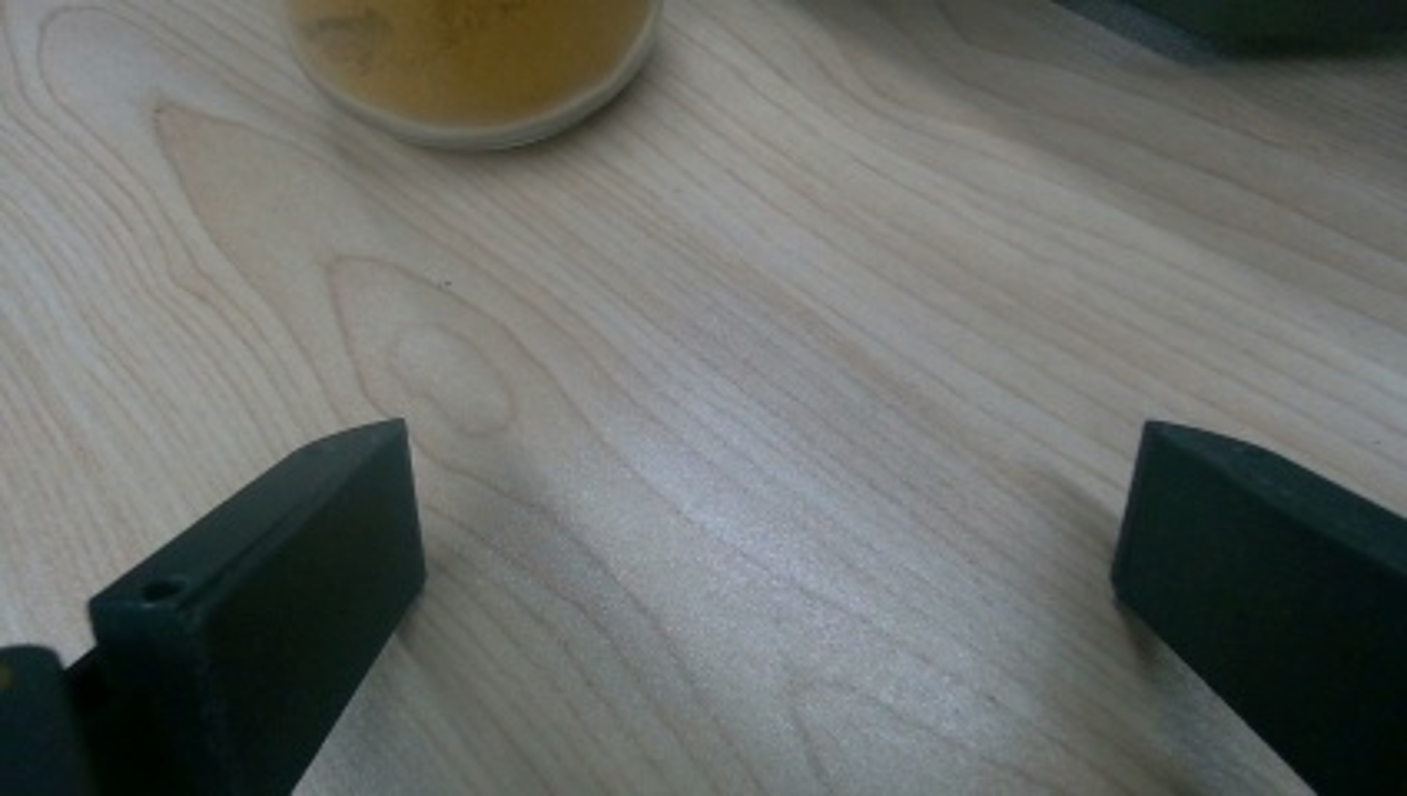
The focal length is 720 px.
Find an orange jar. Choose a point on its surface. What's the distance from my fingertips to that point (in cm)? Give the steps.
Where the fingertips would meet: at (759, 440), depth ≈ 11.2 cm
Orange jar: at (466, 74), depth ≈ 10.1 cm
Forward = object depth − fingertip depth = 10.1 − 11.2 = -1.1 cm
Right of the fingertips ≈ -4.2 cm
Down from the fingertips ≈ -5.2 cm
Straight-line distance = √(forward² + right² + down²) = √((-1.1)² + (-4.2)² + (-5.2)²) = 6.8 cm
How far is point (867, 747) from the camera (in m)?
0.077
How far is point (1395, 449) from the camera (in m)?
0.093
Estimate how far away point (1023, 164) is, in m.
0.117
